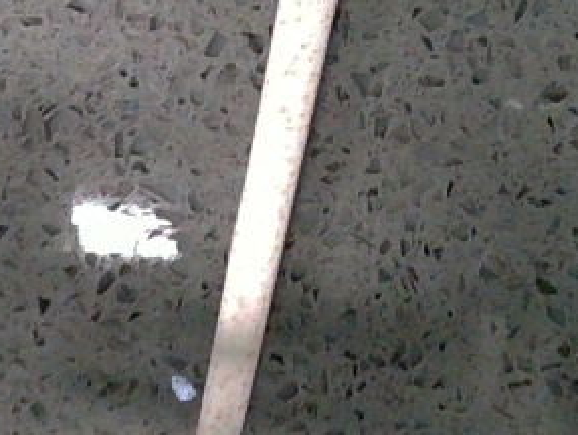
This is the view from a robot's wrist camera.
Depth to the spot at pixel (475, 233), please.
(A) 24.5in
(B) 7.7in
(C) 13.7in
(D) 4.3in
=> D
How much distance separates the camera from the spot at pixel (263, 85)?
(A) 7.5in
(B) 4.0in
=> B
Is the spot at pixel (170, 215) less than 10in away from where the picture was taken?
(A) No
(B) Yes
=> B
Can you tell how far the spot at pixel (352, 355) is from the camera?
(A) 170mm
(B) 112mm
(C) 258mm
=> B
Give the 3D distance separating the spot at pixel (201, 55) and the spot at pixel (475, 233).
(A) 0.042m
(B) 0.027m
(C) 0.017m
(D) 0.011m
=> A
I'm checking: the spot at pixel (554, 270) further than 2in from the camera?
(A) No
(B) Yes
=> B
